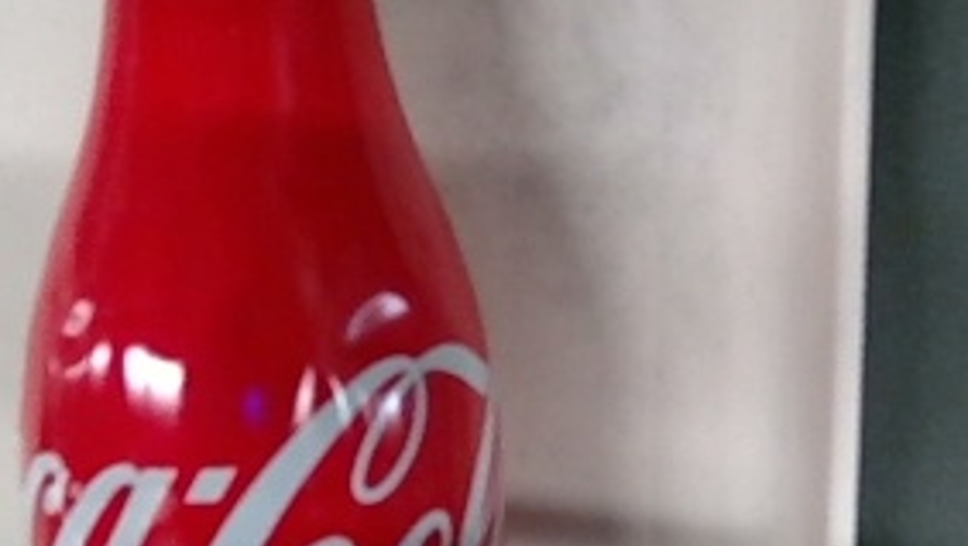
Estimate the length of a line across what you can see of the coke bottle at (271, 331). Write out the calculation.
Real span ≈ 4.6 cm
Edge pixels: (31, 339), (481, 325)
Span in the image = √((481 − 31)² + (339 − 325)²) = 450 px
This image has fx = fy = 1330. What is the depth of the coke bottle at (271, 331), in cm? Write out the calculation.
Depth = focal length × real span ÷ span in the image = 1330 × 4.6 ÷ 450 = 13.6 cm
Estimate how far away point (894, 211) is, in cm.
17.3
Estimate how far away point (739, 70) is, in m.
0.175
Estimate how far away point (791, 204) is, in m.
0.174
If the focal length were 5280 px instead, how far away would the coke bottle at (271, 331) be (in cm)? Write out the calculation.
Depth = focal length × real span ÷ span in the image = 5280 × 4.6 ÷ 450 = 54.0 cm
